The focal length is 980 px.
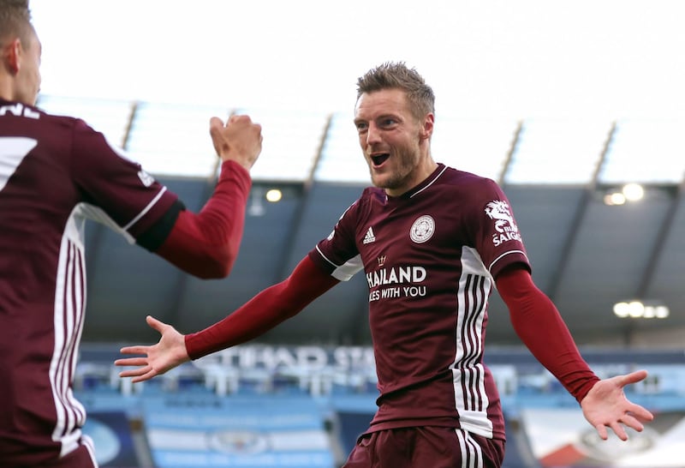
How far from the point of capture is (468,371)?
3996mm

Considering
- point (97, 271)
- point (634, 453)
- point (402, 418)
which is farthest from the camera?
point (97, 271)

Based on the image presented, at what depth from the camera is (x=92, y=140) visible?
2.68 metres

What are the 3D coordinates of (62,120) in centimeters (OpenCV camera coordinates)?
(-77, -31, 270)

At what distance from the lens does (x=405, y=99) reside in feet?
14.4

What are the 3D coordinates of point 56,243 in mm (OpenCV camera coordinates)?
(-773, 27, 2662)

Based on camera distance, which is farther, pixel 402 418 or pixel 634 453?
pixel 634 453

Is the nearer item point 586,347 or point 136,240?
point 136,240

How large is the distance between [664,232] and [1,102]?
26850 millimetres

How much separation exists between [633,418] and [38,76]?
2215 mm

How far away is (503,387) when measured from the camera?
2067cm

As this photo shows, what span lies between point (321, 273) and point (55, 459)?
219 centimetres

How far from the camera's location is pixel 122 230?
2.75 metres

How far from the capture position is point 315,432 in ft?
64.0

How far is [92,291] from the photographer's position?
27.4 m

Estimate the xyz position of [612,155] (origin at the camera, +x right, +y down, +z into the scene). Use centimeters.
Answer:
(719, -208, 2617)

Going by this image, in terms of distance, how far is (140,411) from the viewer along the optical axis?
1917 centimetres

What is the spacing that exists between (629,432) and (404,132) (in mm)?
16506

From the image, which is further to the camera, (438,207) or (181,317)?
(181,317)

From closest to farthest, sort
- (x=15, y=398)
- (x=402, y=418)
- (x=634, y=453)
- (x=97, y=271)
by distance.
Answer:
(x=15, y=398), (x=402, y=418), (x=634, y=453), (x=97, y=271)

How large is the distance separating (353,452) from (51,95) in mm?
20281

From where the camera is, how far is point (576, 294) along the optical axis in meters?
28.9

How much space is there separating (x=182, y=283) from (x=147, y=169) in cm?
379
